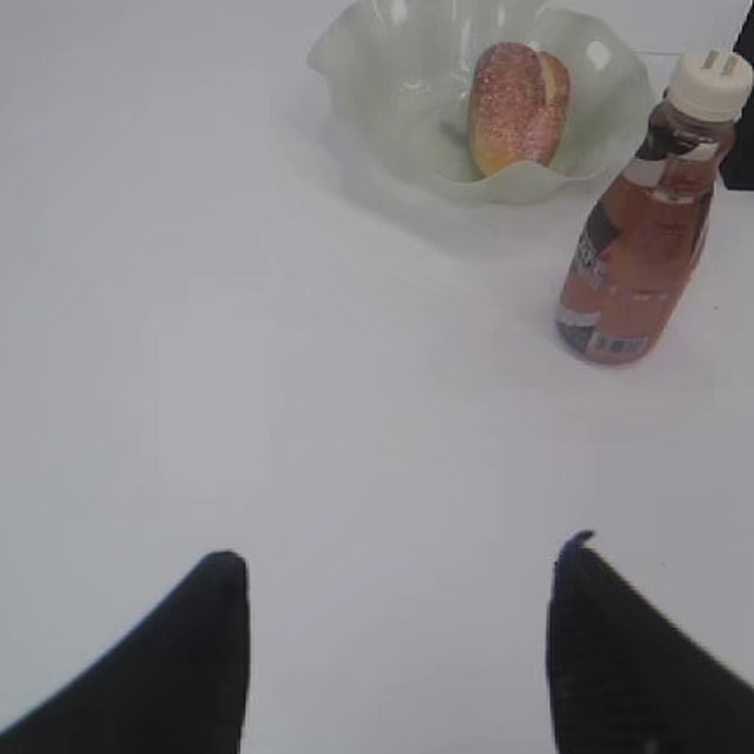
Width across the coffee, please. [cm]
Approximately 4.7 cm.
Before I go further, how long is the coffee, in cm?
Approximately 16.3 cm.
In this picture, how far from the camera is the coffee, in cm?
Approximately 39.2 cm.
